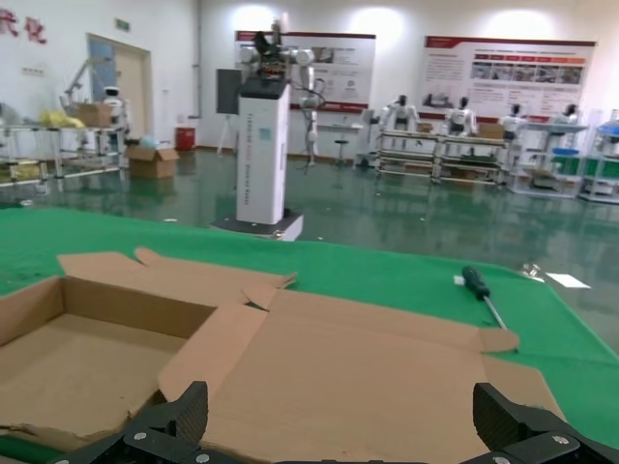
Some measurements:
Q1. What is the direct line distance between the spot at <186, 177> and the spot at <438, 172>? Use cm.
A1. They're about 382.2 cm apart.

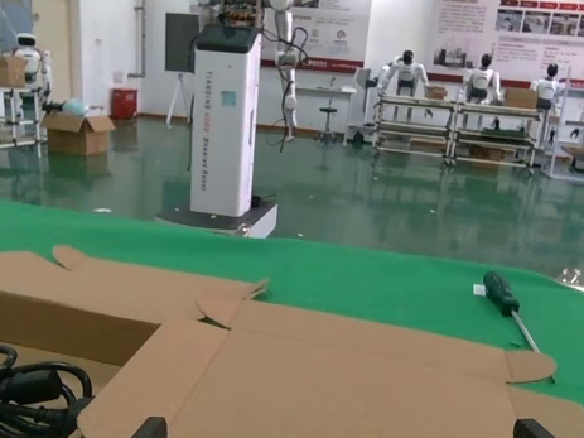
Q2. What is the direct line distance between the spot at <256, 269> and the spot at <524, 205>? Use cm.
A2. They're about 431.9 cm apart.

